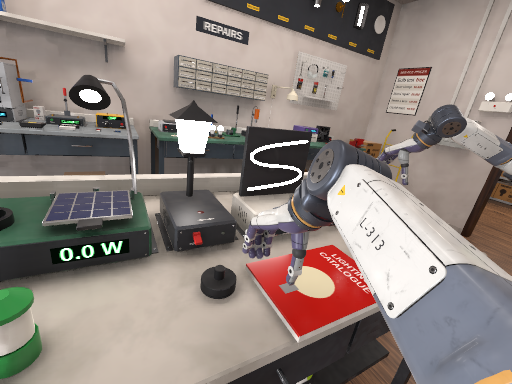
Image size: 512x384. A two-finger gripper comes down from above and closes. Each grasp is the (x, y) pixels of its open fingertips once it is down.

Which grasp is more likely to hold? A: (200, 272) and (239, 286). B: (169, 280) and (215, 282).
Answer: A

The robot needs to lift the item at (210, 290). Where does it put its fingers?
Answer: [[196, 280], [240, 282]]

